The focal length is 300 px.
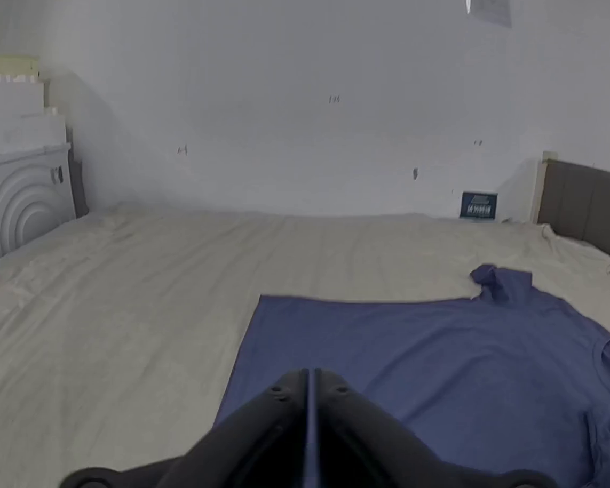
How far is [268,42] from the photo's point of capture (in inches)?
39.93

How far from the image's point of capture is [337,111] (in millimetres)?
1093

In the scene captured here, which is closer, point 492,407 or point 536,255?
point 492,407

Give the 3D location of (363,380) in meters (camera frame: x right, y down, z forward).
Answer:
(0.077, 0.184, 0.376)

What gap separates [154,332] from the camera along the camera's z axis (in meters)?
0.447

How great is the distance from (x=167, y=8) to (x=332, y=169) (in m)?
1.047

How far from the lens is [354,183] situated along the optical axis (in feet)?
3.878

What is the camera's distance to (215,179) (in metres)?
1.222

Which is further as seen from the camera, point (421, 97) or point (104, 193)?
point (104, 193)

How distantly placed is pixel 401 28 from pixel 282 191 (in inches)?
32.71

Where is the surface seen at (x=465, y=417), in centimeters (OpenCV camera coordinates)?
(19.8, 21.8, 30.3)

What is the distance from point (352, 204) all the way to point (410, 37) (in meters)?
0.731

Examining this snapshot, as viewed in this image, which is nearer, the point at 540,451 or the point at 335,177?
the point at 540,451

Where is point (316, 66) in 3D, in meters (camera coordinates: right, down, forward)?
(0.040, -0.685, 1.036)

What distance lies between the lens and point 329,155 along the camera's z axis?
1.153m

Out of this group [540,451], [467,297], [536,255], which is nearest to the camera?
[540,451]

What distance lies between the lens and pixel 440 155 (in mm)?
1110

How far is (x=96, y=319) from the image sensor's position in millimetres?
459

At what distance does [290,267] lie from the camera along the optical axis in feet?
2.273

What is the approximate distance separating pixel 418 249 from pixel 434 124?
1.944 feet

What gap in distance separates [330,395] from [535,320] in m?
0.582

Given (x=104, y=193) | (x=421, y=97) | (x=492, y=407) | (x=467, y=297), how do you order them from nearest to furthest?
(x=492, y=407) → (x=467, y=297) → (x=421, y=97) → (x=104, y=193)

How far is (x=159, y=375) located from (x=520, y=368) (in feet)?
1.741
